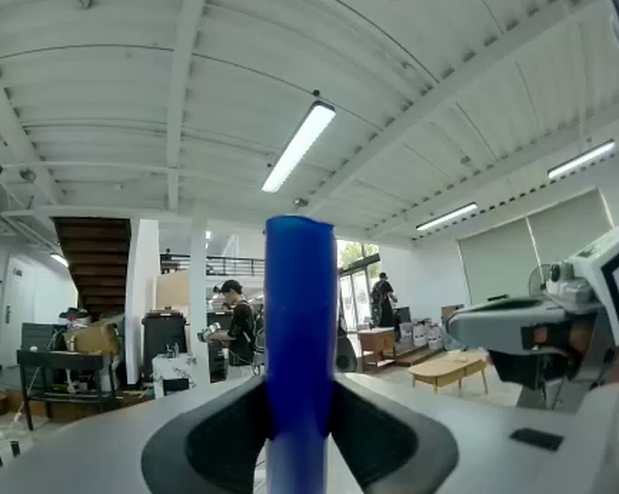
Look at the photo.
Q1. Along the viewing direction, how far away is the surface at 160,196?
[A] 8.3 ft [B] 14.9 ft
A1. A

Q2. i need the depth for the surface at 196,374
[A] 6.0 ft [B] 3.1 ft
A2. A

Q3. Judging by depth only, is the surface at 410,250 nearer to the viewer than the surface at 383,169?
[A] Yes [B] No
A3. B

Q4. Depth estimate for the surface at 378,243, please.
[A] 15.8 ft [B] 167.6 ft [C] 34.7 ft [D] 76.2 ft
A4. A

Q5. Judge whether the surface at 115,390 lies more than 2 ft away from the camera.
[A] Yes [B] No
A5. A

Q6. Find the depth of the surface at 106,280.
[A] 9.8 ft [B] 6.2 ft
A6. A

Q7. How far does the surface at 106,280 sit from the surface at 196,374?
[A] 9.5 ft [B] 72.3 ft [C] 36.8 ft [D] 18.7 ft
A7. A

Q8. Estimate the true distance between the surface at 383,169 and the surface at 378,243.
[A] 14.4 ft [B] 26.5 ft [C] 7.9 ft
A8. C

